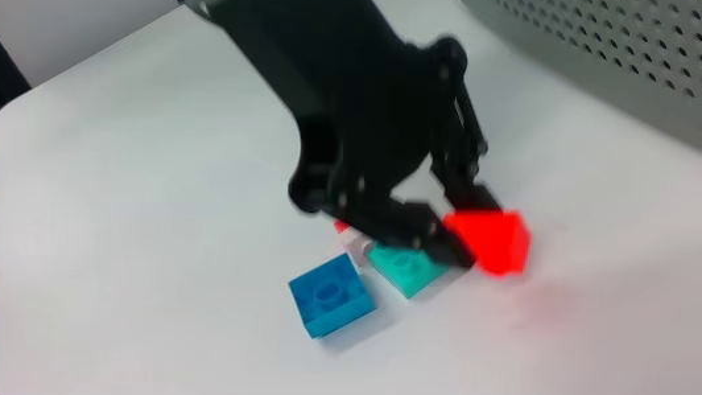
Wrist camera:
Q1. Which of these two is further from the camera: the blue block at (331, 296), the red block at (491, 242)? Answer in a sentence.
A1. Out of the blue block at (331, 296) and the red block at (491, 242), the one further from the camera is the blue block.

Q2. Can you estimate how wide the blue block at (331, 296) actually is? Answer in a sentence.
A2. The estimated width of the blue block at (331, 296) is 3.3cm.

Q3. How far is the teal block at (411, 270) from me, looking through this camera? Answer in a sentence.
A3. The distance from the camera to the teal block at (411, 270) is 35.4cm.

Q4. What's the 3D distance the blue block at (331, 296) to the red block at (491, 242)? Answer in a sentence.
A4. A string stretched from the blue block at (331, 296) to the red block at (491, 242) would measure 8.4cm.

